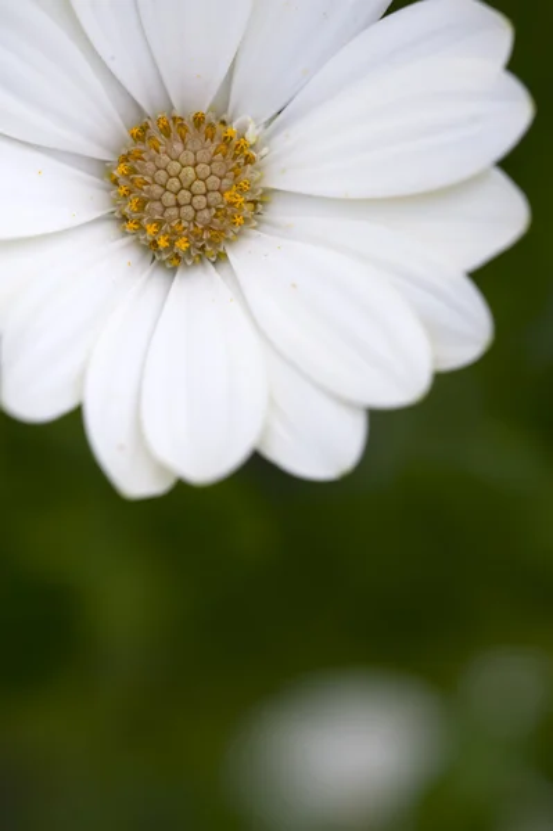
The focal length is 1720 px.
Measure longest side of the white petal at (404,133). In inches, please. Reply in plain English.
The estimate for the length of the white petal at (404,133) is 0.8 inches.
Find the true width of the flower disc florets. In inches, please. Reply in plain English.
Measured across, the flower disc florets comes to 0.5 inches.
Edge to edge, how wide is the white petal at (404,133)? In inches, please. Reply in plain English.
The physical width of the white petal at (404,133) comes out to 0.4 inches.
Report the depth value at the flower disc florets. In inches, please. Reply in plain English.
Seen from the camera, the flower disc florets lies at a depth of 5.8 inches.
